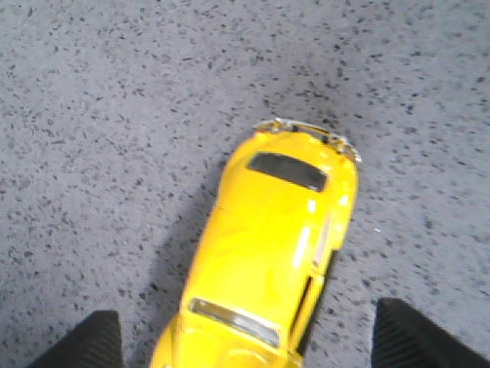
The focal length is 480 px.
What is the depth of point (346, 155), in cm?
17.8
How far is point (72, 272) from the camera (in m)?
0.198
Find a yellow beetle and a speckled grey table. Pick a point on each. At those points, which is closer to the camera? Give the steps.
Yellow beetle: at (261, 283), depth ≈ 14.9 cm
Speckled grey table: at (64, 146), depth ≈ 20.9 cm
Comparison: 14.9 < 20.9
Closer to the camera: yellow beetle
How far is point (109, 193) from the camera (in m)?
0.202
